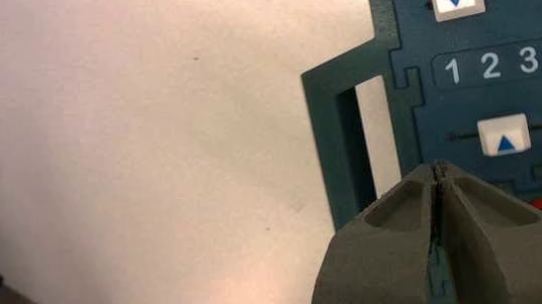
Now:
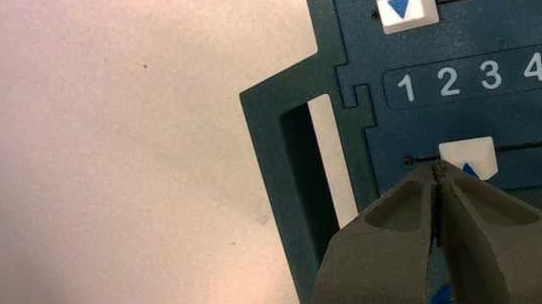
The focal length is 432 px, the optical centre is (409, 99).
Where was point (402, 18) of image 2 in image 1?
[456, 6]
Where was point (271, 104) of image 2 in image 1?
[329, 85]
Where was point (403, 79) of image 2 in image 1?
[450, 62]
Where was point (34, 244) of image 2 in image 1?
[79, 227]
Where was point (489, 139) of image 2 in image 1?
[523, 116]
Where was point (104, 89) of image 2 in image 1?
[156, 79]
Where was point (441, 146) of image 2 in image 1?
[480, 124]
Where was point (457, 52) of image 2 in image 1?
[499, 39]
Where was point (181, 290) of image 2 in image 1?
[215, 274]
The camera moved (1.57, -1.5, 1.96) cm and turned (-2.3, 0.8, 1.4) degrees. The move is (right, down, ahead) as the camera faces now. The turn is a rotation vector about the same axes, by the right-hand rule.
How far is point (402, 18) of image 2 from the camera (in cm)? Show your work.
Same point in image 1: (456, 6)
Lens distortion: small
Without the rotation = (456, 6) rotated by (2.3, -0.8, -1.4) degrees = (448, -13)
Parallax in x = 448 - 402 = 46 px
Pixels from centre = 448 - 409 = 39 px
Depth = (focal length * move right - pixels from centre * move ahead) / parallax = (432 * 1.57 - 39 * 1.96) / 46 = (678.24 - 76.44) / 46 = 601.8 / 46 = 13.1 cm
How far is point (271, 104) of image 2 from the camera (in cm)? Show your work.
Same point in image 1: (329, 85)
Lens distortion: small
Without the rotation = (329, 85) rotated by (2.3, -0.8, -1.4) degrees = (322, 70)
Parallax in x = 322 - 271 = 51 px
Pixels from centre = 322 - 409 = -87 px
Depth = (focal length * move right - pixels from centre * move ahead) / parallax = (432 * 1.57 - (-87) * 1.96) / 51 = (678.24 - (-170.52)) / 51 = 848.76 / 51 = 16.6 cm
